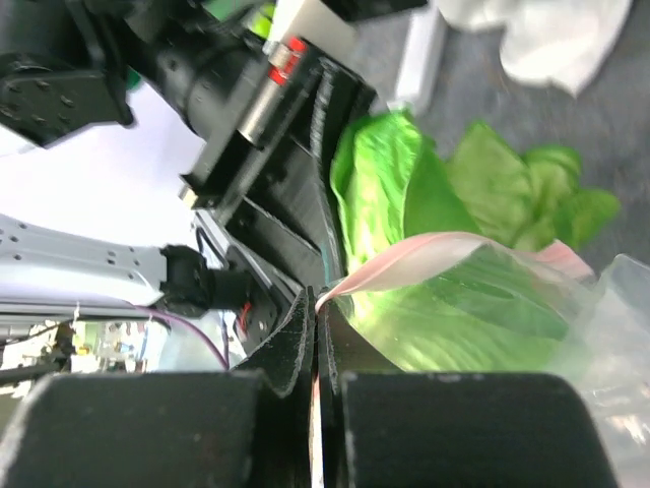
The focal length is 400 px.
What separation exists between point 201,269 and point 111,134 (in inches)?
13.29

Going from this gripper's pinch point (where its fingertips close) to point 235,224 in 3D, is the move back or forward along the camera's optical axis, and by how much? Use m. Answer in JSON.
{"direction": "forward", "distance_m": 0.059}

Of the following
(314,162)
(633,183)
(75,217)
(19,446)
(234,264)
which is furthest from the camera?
(75,217)

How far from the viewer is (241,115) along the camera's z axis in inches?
7.13

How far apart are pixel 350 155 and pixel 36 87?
168mm

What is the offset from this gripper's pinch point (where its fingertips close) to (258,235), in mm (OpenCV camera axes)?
(-33, -26, 65)

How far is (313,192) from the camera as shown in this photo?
0.197 m

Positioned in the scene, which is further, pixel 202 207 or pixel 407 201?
pixel 202 207

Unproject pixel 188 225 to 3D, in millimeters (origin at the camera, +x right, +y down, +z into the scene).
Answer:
(-288, -43, 849)

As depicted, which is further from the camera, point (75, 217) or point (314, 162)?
point (75, 217)

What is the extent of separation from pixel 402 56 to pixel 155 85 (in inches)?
11.37

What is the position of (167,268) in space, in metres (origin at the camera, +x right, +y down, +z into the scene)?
(-0.196, 0.030, 0.499)

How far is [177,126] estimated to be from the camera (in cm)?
73.5

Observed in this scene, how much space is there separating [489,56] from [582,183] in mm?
142

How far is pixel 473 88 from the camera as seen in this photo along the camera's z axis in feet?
1.133

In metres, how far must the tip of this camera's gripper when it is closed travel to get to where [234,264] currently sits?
0.520

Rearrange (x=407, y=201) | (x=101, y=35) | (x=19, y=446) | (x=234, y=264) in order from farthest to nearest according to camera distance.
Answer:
(x=234, y=264) → (x=101, y=35) → (x=407, y=201) → (x=19, y=446)

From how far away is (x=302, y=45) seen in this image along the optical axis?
0.166m

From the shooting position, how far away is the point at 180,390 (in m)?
0.034

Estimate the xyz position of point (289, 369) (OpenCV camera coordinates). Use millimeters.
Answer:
(-7, 25, 79)

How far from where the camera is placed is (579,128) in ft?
0.897

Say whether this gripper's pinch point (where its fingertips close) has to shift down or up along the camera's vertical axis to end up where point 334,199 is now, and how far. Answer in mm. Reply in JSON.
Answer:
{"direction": "up", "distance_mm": 42}

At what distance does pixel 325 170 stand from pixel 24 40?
6.52 inches

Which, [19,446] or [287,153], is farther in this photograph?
[287,153]

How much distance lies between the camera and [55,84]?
0.205 metres

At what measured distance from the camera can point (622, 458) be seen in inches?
7.98

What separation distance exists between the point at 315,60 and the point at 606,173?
0.687 feet
